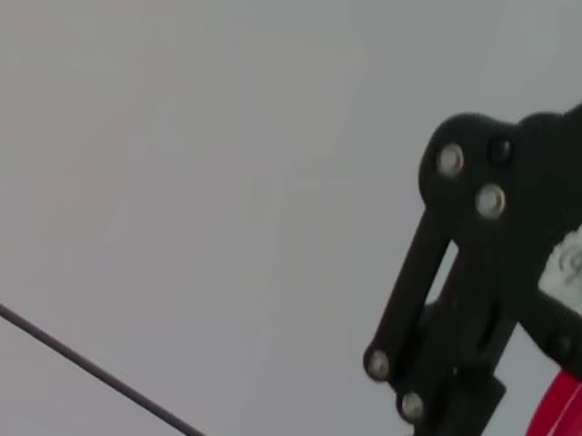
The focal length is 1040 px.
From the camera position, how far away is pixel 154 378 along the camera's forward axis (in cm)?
37.5

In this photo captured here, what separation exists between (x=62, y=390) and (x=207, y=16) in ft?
0.47

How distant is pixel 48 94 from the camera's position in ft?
1.18

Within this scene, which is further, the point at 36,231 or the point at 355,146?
the point at 355,146

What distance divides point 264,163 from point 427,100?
76mm

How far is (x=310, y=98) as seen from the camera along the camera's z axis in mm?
401

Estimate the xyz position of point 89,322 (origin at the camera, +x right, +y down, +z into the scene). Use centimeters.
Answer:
(-7.1, 3.7, 36.5)

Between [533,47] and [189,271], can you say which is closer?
[189,271]

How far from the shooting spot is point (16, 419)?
0.35 meters

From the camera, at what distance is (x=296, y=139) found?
39.9 cm

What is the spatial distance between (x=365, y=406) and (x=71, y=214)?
0.466ft

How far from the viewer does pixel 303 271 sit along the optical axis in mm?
402

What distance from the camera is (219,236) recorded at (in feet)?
1.27

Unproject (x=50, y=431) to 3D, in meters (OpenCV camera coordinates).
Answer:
(-0.084, 0.075, 0.358)

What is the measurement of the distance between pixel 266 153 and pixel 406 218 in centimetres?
6.8

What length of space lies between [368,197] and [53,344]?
0.448 ft

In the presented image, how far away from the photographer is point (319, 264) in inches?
15.95

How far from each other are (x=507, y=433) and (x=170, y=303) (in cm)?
16.6

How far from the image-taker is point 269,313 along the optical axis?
1.297 ft

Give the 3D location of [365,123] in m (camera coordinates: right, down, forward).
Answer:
(0.029, -0.037, 0.412)

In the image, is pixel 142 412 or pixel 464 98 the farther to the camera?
pixel 464 98
